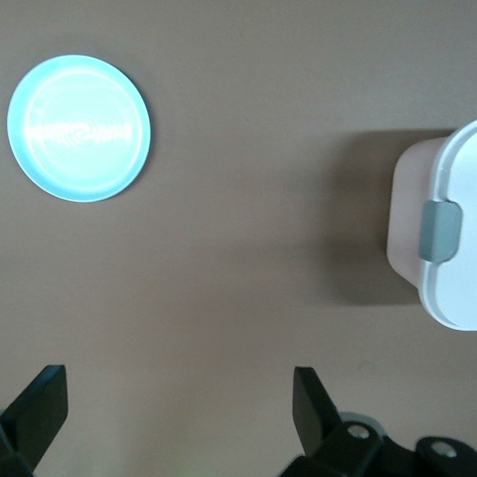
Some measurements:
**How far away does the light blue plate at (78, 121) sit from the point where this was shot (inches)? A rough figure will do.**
20 inches

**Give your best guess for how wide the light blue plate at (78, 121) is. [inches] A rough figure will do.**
7 inches

